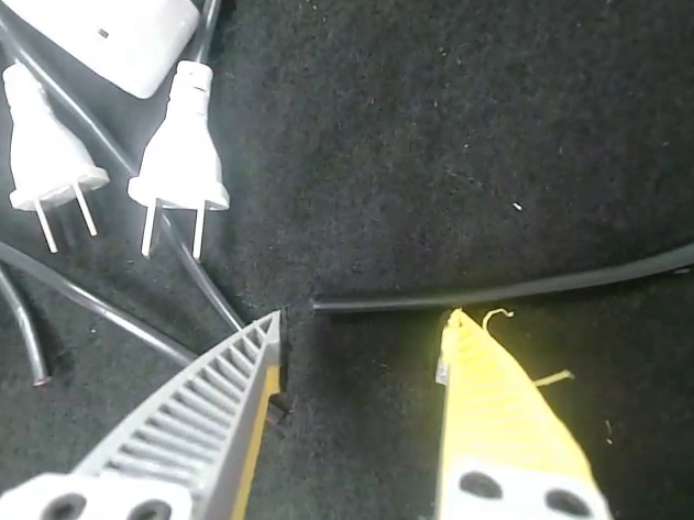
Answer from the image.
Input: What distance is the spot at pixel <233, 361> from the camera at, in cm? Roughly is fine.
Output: It's about 11 centimeters away.
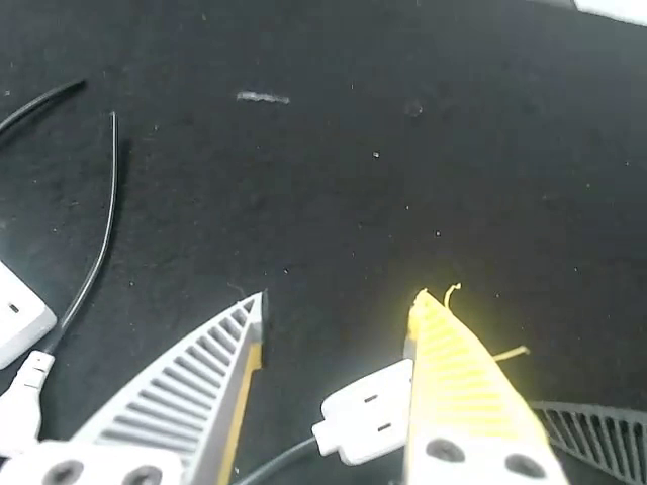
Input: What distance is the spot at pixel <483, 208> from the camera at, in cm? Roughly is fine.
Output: It's about 28 centimeters away.
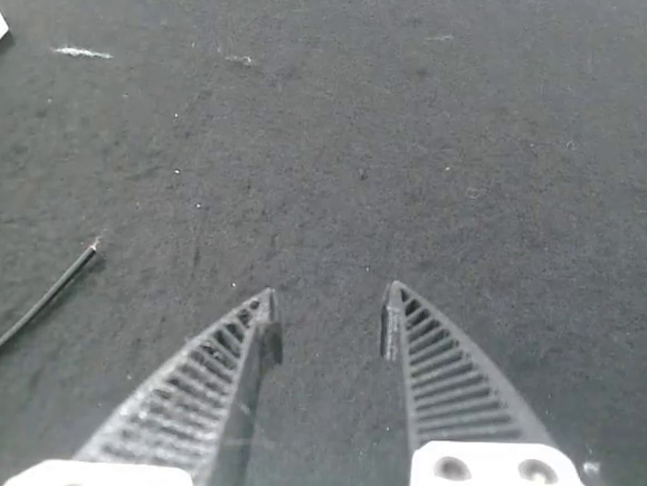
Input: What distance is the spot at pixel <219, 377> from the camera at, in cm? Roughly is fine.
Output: It's about 10 centimeters away.
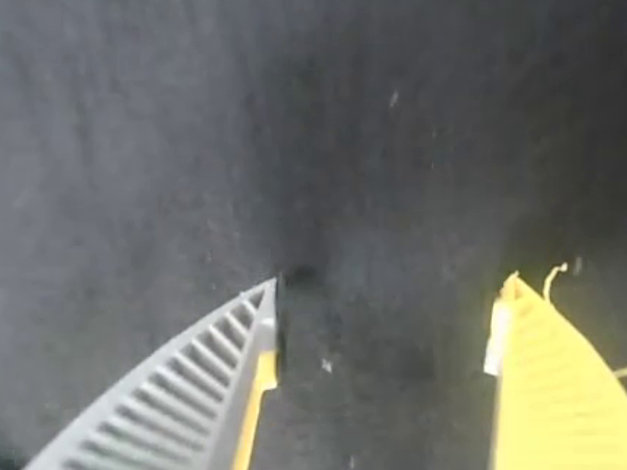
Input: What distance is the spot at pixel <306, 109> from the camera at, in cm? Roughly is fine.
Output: It's about 11 centimeters away.
